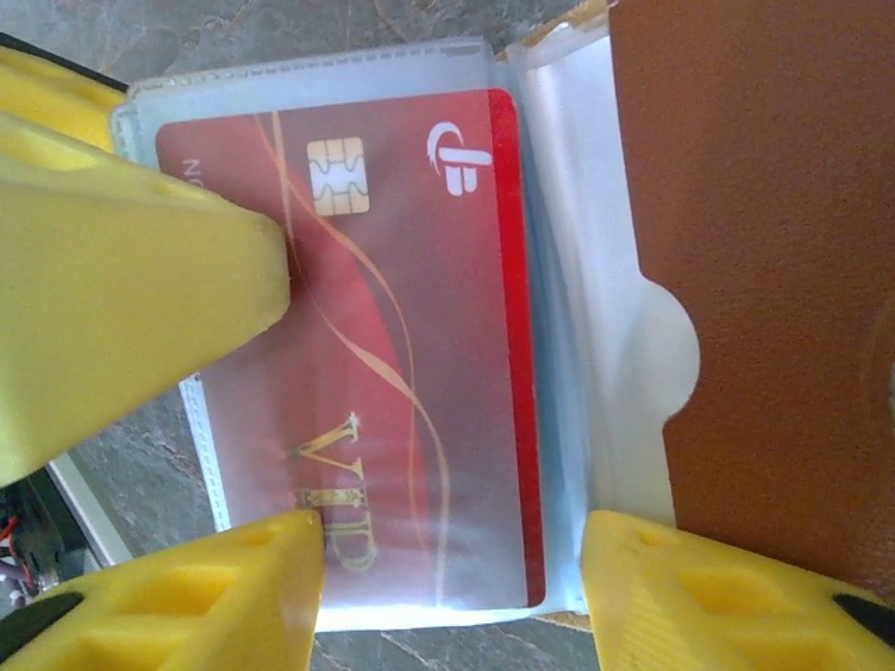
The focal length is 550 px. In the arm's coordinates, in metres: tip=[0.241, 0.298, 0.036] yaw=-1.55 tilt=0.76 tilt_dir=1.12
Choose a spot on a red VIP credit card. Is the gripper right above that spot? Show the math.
Red VIP credit card: at (378, 411)
Where the gripper would land: (455, 536)
Error right in the picture ≈ -0.009 m
Error up in the picture ≈ 0.022 m
Picture right, in the arm's axes = (cos(yaw), sin(yaw)) = (cos(-1.55), sin(-1.55)) = (0.021, -1.000)
Picture up, in the arm's axes = (-sin(yaw), cos(yaw)) = (1.000, 0.021)
Move = error right × picture right + error up × picture up = -0.009 × (0.021, -1.000) + 0.022 × (1.000, 0.021) = (0.022, 0.009) m
New position = tip + move = (0.241, 0.298) + (0.022, 0.009) = (0.263, 0.307) m
Distance to move = √(0.022² + 0.009²) = 0.024 m
Lined up (within 0.02 m)? 0.024 ≥ 0.02, so no
